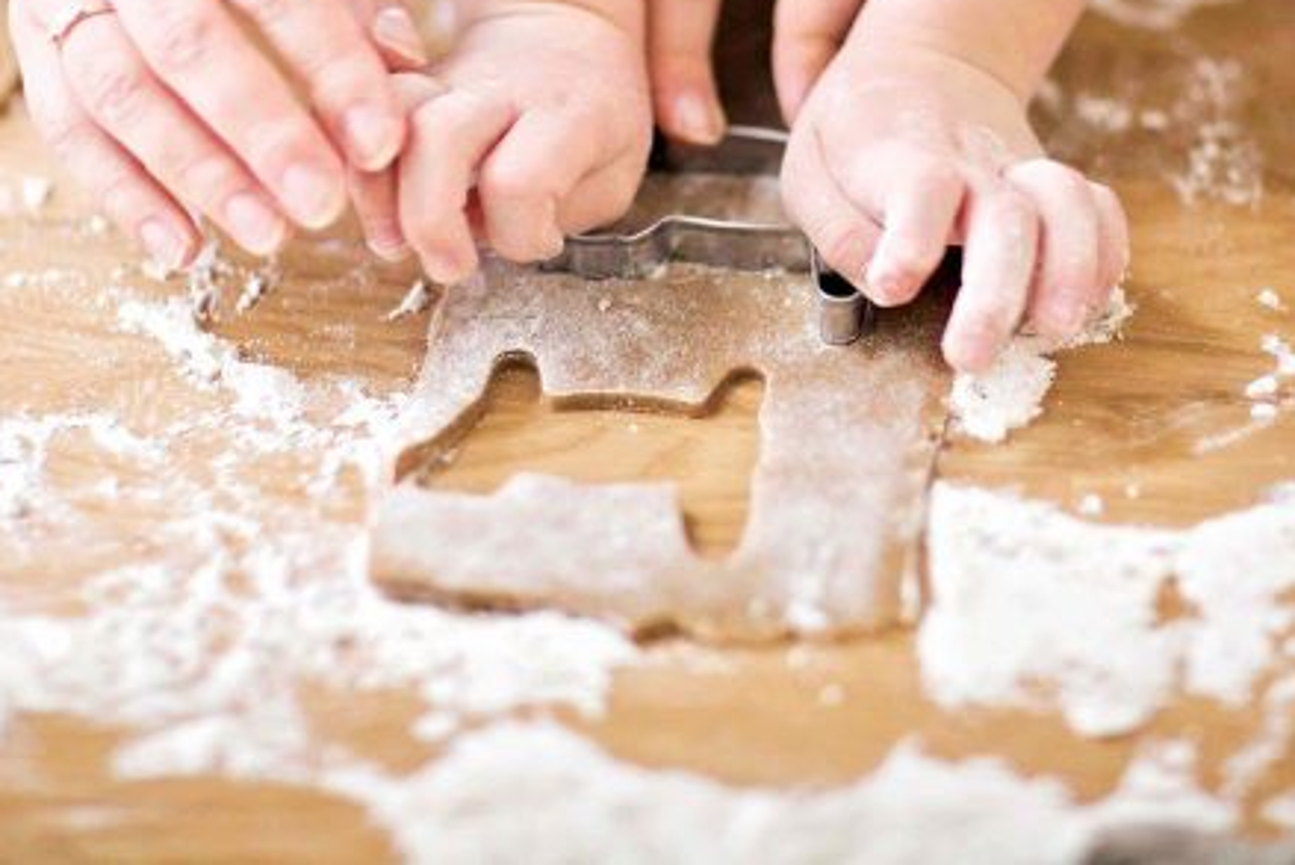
Tell me the distance between the metal cookie cutter at (721, 234) and the rolled dough at (638, 529). A rough figure will do. Write numbers in words.

four inches

Estimate how far from the lens the metal cookie cutter at (721, 234) is. A rough figure will do. Write numbers in words.

thirty-three inches

